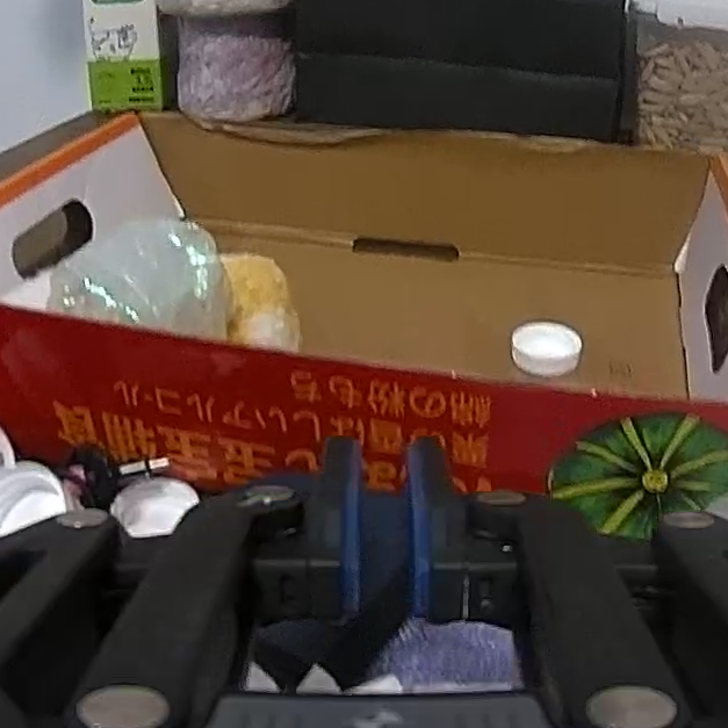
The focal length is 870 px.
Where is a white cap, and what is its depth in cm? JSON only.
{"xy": [546, 346], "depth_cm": 36.3}
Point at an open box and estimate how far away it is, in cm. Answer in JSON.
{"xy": [334, 402], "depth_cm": 24.9}
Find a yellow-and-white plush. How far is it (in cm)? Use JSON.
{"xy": [259, 297], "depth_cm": 32.6}
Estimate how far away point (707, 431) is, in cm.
22.4
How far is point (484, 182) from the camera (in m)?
0.45
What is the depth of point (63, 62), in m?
0.89
